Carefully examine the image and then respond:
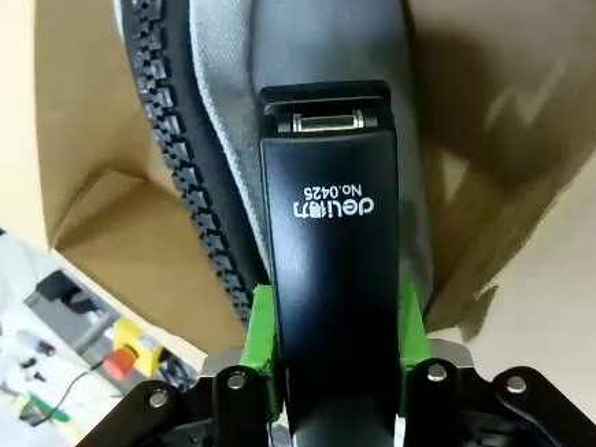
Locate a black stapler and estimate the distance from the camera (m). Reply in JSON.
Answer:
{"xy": [330, 225], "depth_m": 0.100}

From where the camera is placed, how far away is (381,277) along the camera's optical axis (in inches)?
4.05

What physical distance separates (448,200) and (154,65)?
143 mm

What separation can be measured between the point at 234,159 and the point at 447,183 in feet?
0.369

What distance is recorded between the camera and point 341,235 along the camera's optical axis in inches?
3.96

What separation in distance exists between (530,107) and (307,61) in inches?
3.63

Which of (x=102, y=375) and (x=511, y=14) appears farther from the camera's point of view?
(x=102, y=375)

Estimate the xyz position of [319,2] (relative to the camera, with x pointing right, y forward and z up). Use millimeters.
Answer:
(6, 136, 65)

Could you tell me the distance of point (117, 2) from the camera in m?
0.137

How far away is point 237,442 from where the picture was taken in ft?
0.287

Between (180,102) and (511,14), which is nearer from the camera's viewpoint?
(180,102)

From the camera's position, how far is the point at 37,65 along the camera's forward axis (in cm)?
17.3

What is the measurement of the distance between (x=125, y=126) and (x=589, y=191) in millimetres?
231

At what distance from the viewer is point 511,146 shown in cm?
18.6

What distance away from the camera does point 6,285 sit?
0.400 m

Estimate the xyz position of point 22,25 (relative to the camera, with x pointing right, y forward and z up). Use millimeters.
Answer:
(-107, 161, 74)

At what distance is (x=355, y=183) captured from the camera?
0.098 metres

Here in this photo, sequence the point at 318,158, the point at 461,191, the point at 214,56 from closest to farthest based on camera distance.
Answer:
the point at 318,158 < the point at 214,56 < the point at 461,191
